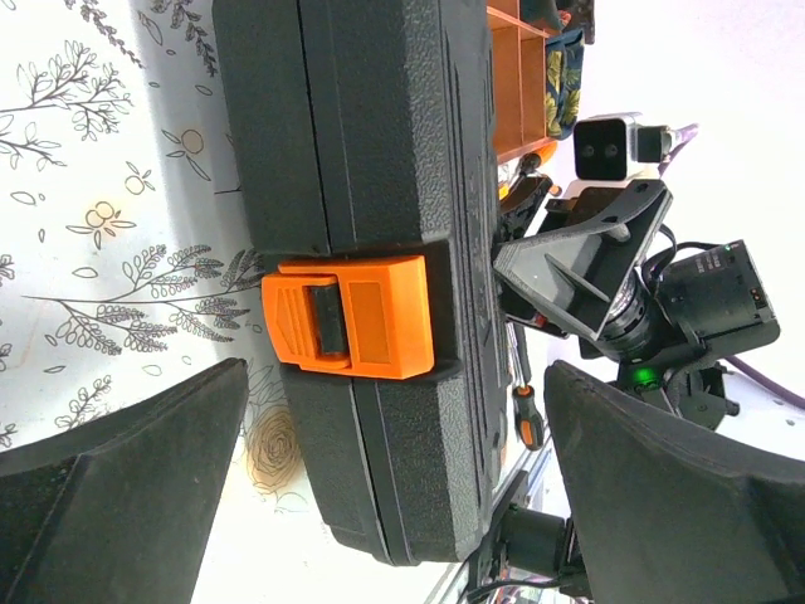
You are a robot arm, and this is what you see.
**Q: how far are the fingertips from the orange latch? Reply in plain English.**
The distance separating the orange latch from the fingertips is 2.2 cm.

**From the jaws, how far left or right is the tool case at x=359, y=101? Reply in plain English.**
The side-to-side move that centers the gripper on the tool case is 0.9 cm left.

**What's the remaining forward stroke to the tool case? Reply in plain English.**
Looking down the gripper's axis, the fingertips are behind the tool case by 4.6 cm.

